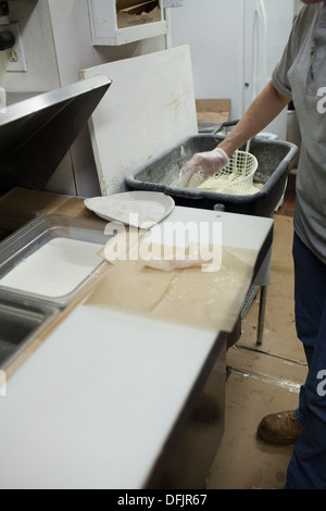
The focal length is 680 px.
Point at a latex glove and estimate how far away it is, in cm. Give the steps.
Pixel: (202, 167)
Endpoints: (175, 185), (225, 152)
Span in the image = sqrt((225 - 175)^2 + (185 - 152)^2) = 60 px
Real span: about 20.2 cm
Depth = focal length * real span / span in the image = 680 * 20.2 / 60 = 228.9 cm
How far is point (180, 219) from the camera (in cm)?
203.7
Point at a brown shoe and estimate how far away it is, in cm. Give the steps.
Pixel: (279, 428)
Endpoints: (258, 431), (301, 426)
Span in the image = sqrt((301 - 258)^2 + (431 - 426)^2) = 43 px
Real span: about 14.6 cm
Depth = focal length * real span / span in the image = 680 * 14.6 / 43 = 230.9 cm
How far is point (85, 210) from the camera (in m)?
2.13
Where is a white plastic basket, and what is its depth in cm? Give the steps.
Pixel: (234, 175)
Endpoints: (203, 189), (256, 160)
Span in the image = sqrt((256 - 203)^2 + (189 - 160)^2) = 60 px
Real span: about 23.1 cm
Depth = focal length * real span / span in the image = 680 * 23.1 / 60 = 261.8 cm
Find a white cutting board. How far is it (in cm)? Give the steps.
Pixel: (141, 112)
Endpoints: (101, 191), (182, 46)
Span in the image = sqrt((182 - 101)^2 + (191 - 46)^2) = 166 px
Real span: about 57.8 cm
Depth = focal length * real span / span in the image = 680 * 57.8 / 166 = 236.8 cm
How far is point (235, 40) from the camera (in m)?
3.15
